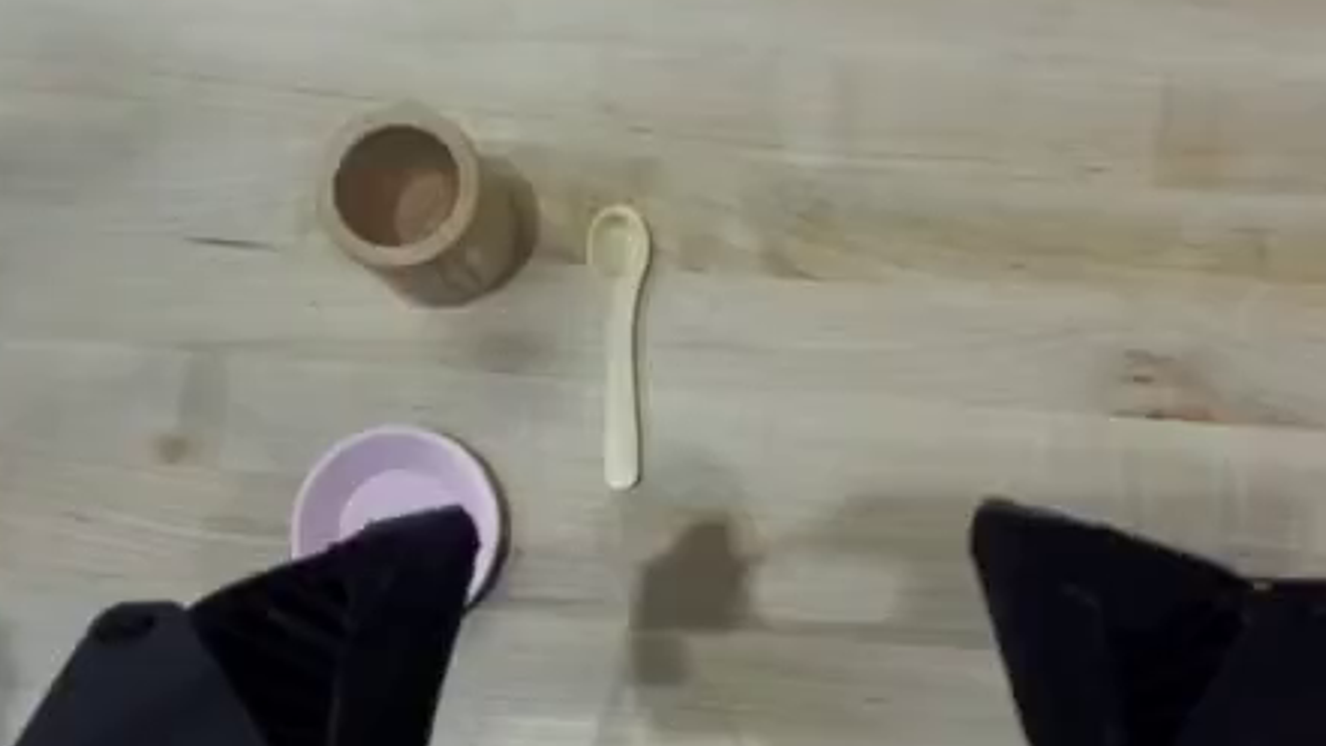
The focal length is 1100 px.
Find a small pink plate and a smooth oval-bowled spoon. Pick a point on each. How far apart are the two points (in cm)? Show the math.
Small pink plate: at (395, 470), depth ≈ 42.2 cm
Smooth oval-bowled spoon: at (617, 233), depth ≈ 43.1 cm
Offset in the image plane ≈ 12.6 cm
Depth offset = 43.1 − 42.2 = 0.9 cm
Total distance = √(offset in the image plane² + depth offset²) = √(12.6² + 0.9²) = 12.6 cm
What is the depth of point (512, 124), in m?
0.441
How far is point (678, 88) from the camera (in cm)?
44.0
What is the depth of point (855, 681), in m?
0.410
